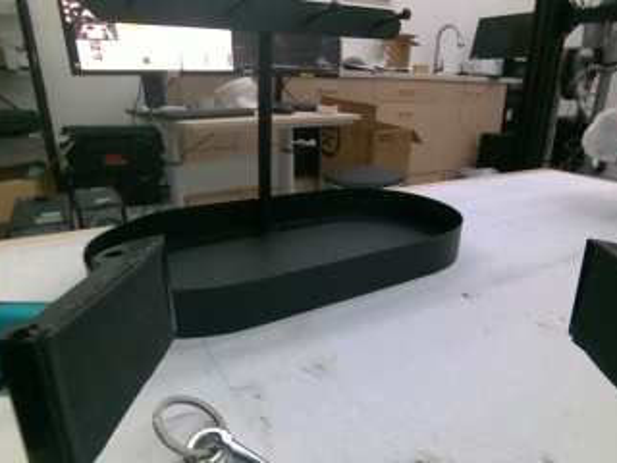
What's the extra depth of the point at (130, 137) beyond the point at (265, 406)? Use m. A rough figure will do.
2.4 m.

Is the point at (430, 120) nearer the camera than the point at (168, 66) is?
No.

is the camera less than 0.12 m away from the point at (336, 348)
No.

